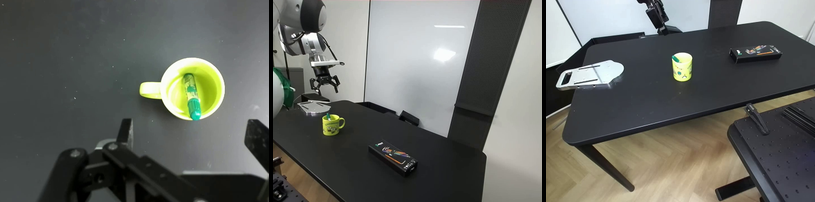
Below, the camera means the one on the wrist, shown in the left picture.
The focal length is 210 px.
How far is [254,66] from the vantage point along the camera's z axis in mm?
357

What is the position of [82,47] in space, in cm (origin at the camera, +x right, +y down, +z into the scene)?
(-10.1, -10.5, 42.6)

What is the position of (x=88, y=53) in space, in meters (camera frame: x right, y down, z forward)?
(-0.091, -0.093, 0.423)

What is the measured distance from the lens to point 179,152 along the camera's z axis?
37.1cm

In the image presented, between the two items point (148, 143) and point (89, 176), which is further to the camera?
point (148, 143)

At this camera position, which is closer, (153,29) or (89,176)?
(89,176)

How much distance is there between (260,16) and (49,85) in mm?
418

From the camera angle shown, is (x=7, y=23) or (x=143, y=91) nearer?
(x=143, y=91)

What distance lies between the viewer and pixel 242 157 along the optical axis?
1.144 feet

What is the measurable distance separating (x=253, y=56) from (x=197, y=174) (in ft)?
1.120

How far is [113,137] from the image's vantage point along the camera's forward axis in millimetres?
398

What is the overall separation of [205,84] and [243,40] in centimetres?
11.6

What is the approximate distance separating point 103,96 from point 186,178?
0.331 m

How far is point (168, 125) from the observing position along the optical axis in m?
0.379

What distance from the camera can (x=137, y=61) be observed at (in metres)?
0.401

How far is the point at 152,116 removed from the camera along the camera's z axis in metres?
0.386

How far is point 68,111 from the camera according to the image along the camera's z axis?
42.0 cm

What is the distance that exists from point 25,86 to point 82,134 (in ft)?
0.512

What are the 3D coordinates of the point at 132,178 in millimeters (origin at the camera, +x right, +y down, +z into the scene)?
(-1, 34, 92)

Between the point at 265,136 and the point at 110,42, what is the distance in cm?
34.5

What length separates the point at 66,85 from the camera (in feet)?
1.396

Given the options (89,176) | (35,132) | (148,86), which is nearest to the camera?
(89,176)

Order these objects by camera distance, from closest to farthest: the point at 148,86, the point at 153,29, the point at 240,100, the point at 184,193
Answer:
the point at 184,193, the point at 148,86, the point at 240,100, the point at 153,29
